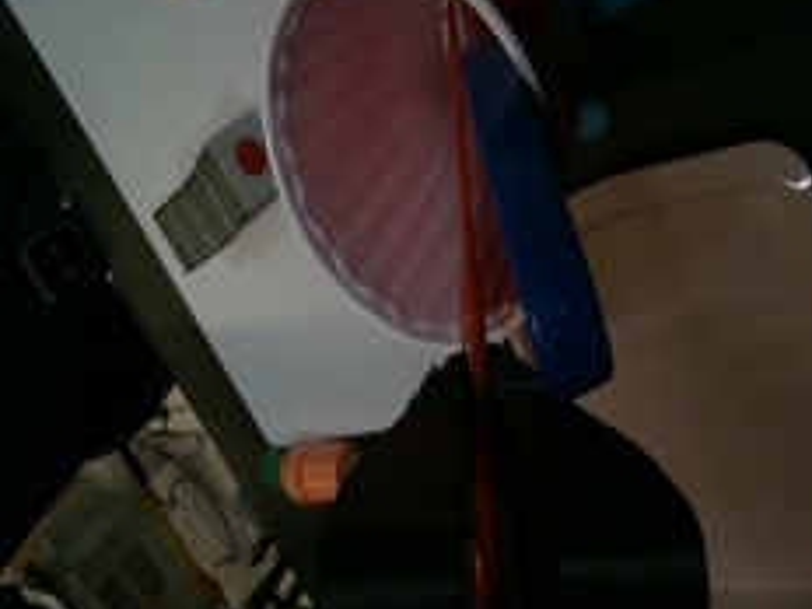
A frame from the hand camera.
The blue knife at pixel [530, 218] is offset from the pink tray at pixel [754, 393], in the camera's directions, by 5 inches to the left, 2 inches up and 6 inches back.
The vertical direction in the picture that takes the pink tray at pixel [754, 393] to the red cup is up.
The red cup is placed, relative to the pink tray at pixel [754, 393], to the left in this shot.
